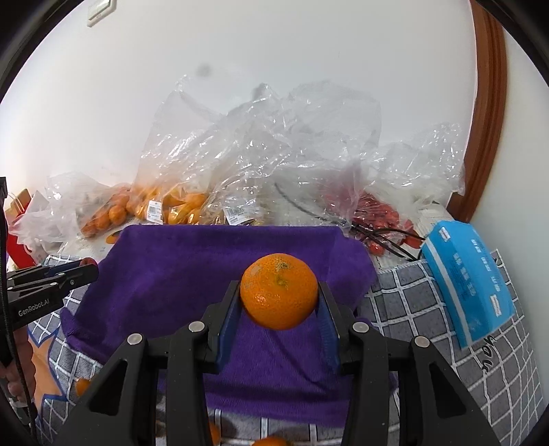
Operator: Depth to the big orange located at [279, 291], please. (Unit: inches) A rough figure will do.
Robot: 4 inches.
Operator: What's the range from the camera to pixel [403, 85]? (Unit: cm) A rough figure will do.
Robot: 25 centimetres.
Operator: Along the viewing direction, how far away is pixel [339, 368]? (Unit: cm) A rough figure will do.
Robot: 6 centimetres.
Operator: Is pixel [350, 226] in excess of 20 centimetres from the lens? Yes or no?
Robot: Yes.
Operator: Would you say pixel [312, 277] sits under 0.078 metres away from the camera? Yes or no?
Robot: No.
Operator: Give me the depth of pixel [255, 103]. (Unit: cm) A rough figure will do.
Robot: 28 centimetres.
